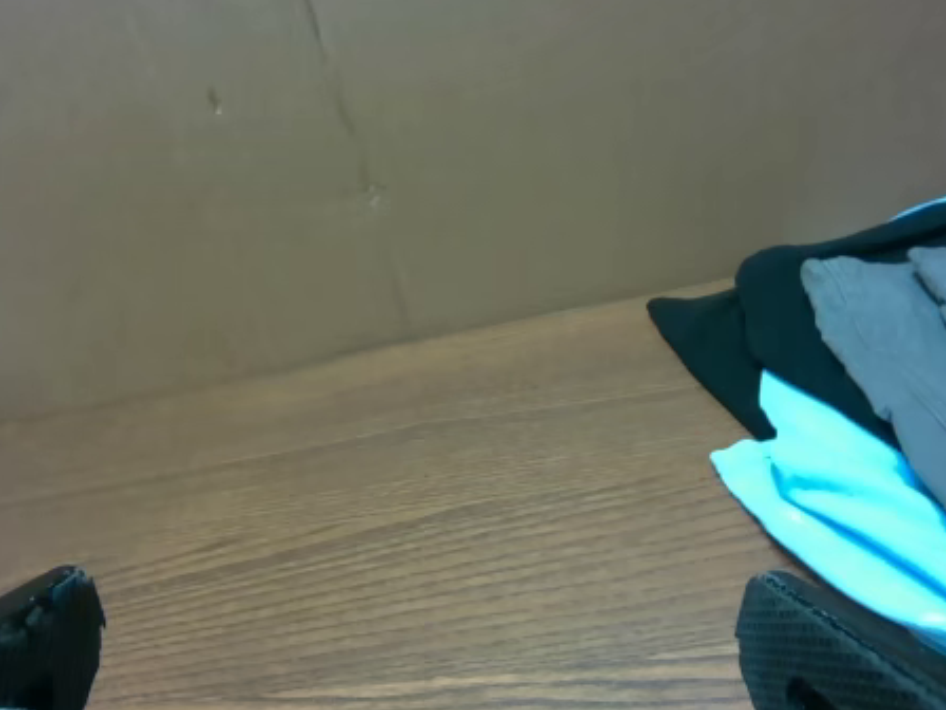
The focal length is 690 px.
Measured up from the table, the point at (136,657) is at 0.000 meters.
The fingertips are 0.188 meters off the table.
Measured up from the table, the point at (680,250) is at 0.029 meters.
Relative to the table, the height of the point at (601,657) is 0.000 meters.
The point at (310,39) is 0.273 meters above the table.
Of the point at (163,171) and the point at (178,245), the point at (163,171) is higher.
